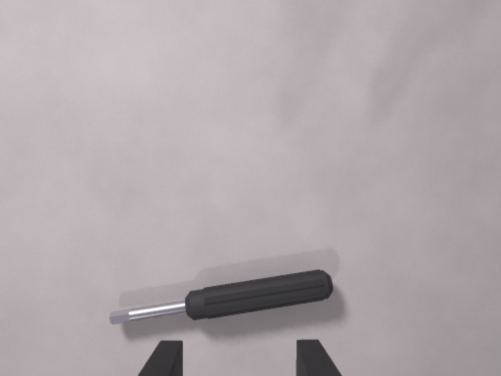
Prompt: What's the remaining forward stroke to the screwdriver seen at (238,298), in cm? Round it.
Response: 8 cm.

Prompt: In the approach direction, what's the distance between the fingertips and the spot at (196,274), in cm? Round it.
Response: 10 cm.

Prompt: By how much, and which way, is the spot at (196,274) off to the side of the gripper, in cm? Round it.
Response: 2 cm left.

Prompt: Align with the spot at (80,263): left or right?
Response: Left.

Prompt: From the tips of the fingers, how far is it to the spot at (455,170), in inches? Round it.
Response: 7 in.

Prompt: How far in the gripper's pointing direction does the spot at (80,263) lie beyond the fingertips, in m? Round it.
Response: 0.09 m.

